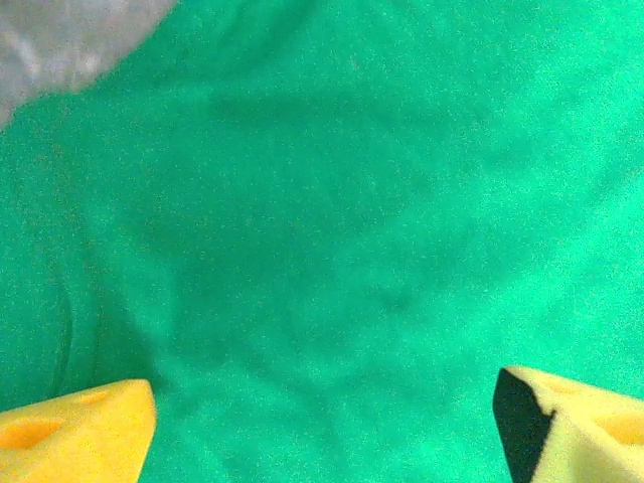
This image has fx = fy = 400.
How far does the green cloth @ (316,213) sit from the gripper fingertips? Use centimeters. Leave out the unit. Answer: 4.4
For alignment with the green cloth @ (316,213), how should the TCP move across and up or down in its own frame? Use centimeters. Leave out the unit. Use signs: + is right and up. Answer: (-0.2, 3.3)
